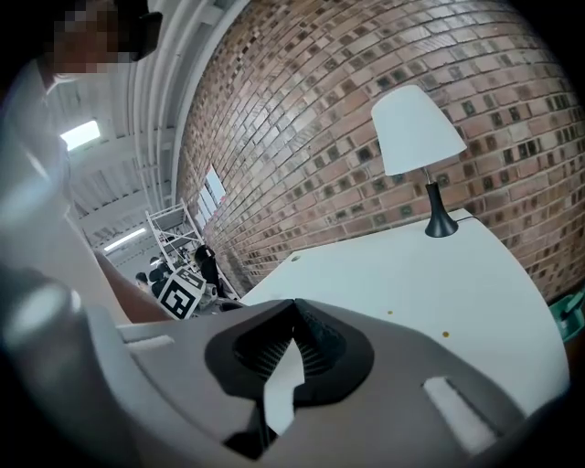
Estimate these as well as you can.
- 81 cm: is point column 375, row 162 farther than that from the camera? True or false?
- False.
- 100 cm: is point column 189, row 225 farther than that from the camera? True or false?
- True.
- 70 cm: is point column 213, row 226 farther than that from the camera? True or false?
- True.
